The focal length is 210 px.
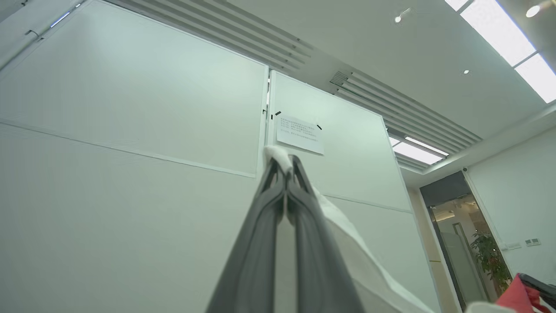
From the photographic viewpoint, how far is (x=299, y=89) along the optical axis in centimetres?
141.7

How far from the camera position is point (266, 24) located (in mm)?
1702

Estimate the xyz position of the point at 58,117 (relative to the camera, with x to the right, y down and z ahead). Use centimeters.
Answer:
(-71.1, -10.6, 65.4)

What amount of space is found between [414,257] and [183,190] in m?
1.178

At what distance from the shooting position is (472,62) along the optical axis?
194.2 cm

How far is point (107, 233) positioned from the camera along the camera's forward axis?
23.17 inches

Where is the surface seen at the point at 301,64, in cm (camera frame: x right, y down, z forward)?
(22.1, -81.0, 199.9)

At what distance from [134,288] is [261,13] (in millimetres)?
1811

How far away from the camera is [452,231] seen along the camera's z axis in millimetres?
3835

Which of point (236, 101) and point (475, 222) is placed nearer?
point (236, 101)

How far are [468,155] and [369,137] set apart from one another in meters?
3.123

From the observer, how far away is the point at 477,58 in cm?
189.6

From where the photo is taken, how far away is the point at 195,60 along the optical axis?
1061mm

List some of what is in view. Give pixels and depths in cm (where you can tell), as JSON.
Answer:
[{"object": "paper note", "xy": [299, 134], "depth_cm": 118.1}, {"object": "potted plant", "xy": [491, 256], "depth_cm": 308.8}, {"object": "glass door", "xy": [455, 230]}, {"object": "sleeve", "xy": [347, 234]}]

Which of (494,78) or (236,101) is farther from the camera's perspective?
(494,78)

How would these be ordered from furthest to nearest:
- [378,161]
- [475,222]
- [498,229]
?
[475,222] > [498,229] > [378,161]

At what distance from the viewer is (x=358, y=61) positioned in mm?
1967

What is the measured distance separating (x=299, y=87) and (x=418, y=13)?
1174 millimetres
